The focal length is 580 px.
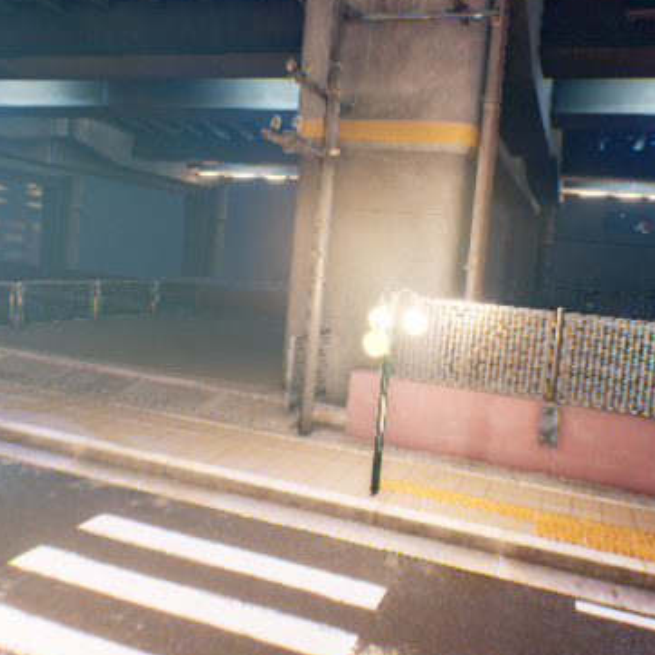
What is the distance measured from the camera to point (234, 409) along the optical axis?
968cm

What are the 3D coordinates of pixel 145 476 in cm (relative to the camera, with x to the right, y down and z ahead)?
(-217, 181, 762)

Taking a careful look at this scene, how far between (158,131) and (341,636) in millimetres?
36877

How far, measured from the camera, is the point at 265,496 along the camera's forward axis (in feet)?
23.1

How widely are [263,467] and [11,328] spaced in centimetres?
1079

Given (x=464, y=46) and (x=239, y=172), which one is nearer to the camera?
(x=464, y=46)

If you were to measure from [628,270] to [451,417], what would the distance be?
43794mm

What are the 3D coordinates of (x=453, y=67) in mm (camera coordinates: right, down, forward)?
(2111, -4308, 9141)

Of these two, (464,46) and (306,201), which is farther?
(306,201)

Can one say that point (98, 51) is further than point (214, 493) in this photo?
Yes

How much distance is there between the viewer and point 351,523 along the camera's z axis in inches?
258

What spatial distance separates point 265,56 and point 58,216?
1742 inches

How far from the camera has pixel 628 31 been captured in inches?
454

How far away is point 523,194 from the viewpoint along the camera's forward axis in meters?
26.4

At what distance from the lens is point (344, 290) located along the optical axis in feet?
33.9

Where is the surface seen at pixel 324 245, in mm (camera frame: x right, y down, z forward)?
(10, -1226, 8499)

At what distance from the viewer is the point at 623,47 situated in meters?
11.6

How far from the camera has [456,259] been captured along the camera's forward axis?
9.79 m

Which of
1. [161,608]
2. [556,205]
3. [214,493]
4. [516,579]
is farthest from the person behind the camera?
[556,205]

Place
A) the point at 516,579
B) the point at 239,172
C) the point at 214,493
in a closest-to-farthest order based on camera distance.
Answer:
the point at 516,579 → the point at 214,493 → the point at 239,172

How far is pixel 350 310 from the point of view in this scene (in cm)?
1031

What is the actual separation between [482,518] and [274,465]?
8.89ft

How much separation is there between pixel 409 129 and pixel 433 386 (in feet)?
14.4
